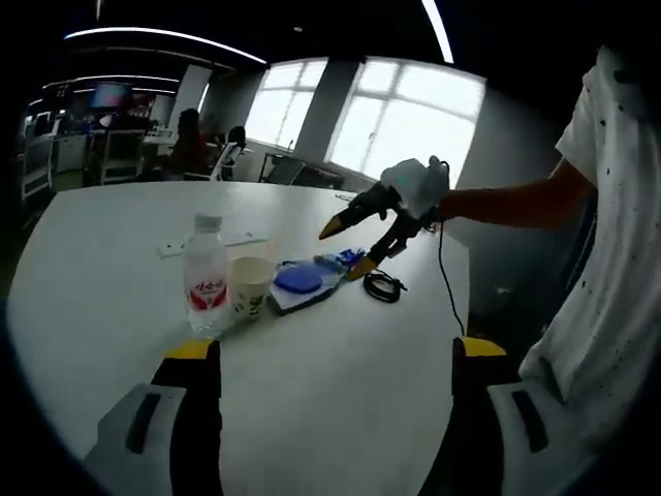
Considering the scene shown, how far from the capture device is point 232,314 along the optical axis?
0.993 ft

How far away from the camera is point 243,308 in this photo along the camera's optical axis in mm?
293

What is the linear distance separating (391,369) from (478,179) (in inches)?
89.90

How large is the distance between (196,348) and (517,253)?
2564 millimetres

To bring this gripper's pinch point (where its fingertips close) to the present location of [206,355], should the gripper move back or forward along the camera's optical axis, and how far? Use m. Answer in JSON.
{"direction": "back", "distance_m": 0.051}

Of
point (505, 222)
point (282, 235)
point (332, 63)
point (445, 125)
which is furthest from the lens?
point (332, 63)

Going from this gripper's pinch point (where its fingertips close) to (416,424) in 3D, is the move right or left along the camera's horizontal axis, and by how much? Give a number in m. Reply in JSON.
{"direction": "right", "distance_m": 0.115}

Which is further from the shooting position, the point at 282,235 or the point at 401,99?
the point at 401,99

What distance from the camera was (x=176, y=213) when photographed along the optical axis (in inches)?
20.20

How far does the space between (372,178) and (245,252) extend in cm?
239.1

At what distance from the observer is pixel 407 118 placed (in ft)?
7.309

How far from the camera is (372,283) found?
52.0 centimetres

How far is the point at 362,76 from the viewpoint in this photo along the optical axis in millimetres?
2417

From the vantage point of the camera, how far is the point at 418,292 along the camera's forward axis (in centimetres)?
59.2

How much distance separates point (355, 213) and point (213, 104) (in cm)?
664.1

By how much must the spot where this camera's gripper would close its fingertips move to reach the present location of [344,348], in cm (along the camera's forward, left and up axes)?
(20.1, -1.5, -11.6)

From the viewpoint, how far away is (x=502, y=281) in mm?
1830

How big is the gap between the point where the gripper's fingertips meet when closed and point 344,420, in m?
0.183

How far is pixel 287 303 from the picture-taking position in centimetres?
36.8

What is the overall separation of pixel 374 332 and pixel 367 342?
36mm

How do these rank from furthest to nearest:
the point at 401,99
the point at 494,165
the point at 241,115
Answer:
the point at 241,115 → the point at 401,99 → the point at 494,165

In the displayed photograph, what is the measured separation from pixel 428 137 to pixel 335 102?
144.0cm

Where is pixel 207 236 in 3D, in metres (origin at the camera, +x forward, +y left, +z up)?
(0.196, 0.134, 0.010)

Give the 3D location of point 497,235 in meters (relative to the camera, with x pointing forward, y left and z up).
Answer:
(1.830, -1.687, 0.117)

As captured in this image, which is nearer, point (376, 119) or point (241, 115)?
point (376, 119)

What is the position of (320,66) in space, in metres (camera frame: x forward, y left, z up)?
(2.740, 0.271, 3.029)

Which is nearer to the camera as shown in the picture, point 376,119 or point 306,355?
point 306,355
